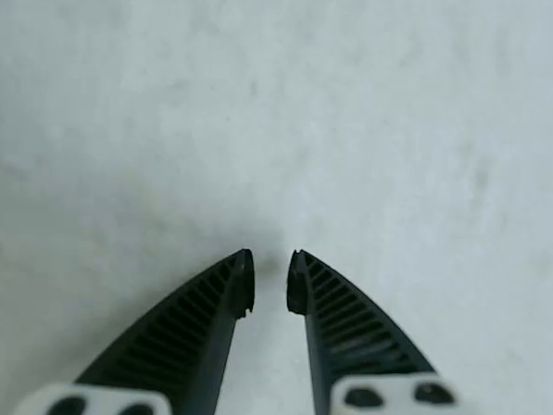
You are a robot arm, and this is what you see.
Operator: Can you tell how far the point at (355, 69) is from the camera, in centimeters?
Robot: 14.9 cm
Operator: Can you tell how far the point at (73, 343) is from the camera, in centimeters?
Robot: 12.5 cm
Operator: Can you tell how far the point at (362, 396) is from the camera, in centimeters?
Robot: 7.5 cm
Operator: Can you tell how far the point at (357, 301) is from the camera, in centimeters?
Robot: 10.2 cm
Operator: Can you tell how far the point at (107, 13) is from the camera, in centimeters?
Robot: 12.2 cm
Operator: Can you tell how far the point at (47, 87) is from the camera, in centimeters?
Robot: 11.8 cm
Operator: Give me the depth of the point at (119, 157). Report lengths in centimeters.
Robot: 12.5 cm
